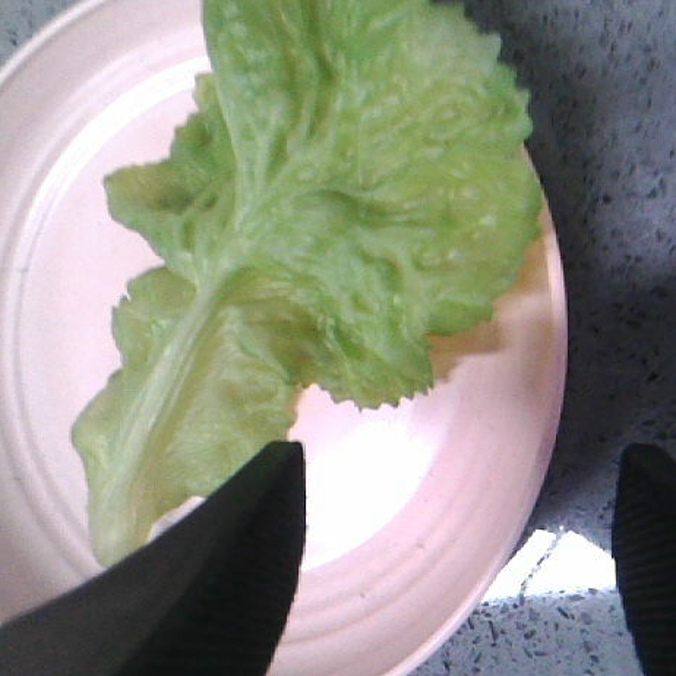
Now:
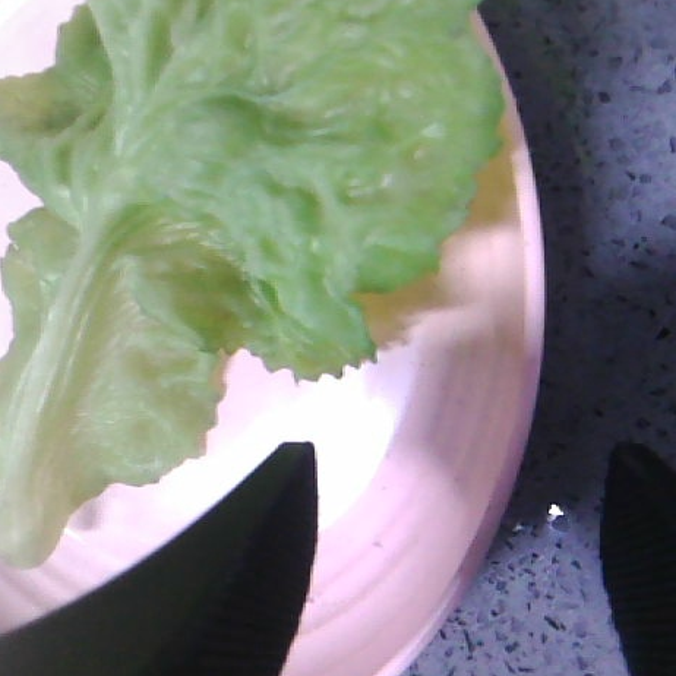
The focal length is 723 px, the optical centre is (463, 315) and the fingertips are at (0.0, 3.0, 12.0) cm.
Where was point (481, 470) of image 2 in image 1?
[509, 483]
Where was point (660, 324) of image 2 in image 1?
[650, 369]
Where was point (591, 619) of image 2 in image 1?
[596, 609]
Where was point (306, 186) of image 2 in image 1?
[390, 257]
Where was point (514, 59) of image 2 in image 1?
[538, 169]
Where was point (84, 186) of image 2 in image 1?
[204, 252]
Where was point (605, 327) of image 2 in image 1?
[607, 371]
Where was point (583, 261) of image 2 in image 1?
[590, 320]
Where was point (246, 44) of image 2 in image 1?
[348, 154]
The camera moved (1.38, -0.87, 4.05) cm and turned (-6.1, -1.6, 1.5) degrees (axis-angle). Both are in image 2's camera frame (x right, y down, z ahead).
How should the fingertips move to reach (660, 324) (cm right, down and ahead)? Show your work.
Same point in image 1: (650, 369)
Lens distortion: small
With the camera's turn undone = (650, 369) rotated by (6.1, 1.6, -1.5) degrees = (672, 287)
Parallax in y = 287 - 324 = -37 px
Pixels from centre = 287 - 315 = -28 px
Depth = (focal length * move down - pixels from centre * move ahead) / parallax = (723 * (-0.87) - (-28) * 4.05) / (-37) = (-629.01 - (-113.4)) / (-37) = -515.61 / (-37) = 13.9 cm
Right of the camera = (x - centre x) * depth / focal length = (660 - 463) * 13.9 / 723 = 3.8 cm
Down from the camera = (y - centre y) * depth / focal length = (324 - 315) * 13.9 / 723 = 0.2 cm
From the fingertips = (right, down, depth) - fingertips = (3.8, 0.2, 13.9) - (0.0, 3.0, 12.0) = (3.8, -2.8, 1.9) cm
If I closed now, would that point be between the fingertips? no
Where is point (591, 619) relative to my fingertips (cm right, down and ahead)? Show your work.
Same point in image 1: (596, 609)
Lens distortion: small
With the camera's turn undone = (596, 609) rotated by (6.1, 1.6, -1.5) degrees = (618, 520)
Parallax in y = 520 - 619 = -99 px
Pixels from centre = 520 - 315 = 205 px
Depth = (focal length * move down - pixels from centre * move ahead) / parallax = (723 * (-0.87) - 205 * 4.05) / (-99) = (-629.01 - 830.25) / (-99) = -1459.26 / (-99) = 14.7 cm
Right of the camera = (x - centre x) * depth / focal length = (591 - 463) * 14.7 / 723 = 2.6 cm
Down from the camera = (y - centre y) * depth / focal length = (619 - 315) * 14.7 / 723 = 6.2 cm
From the fingertips = (right, down, depth) - fingertips = (2.6, 6.2, 14.7) - (0.0, 3.0, 12.0) = (2.6, 3.2, 2.7) cm
If I closed now, would that point be between the fingertips? no
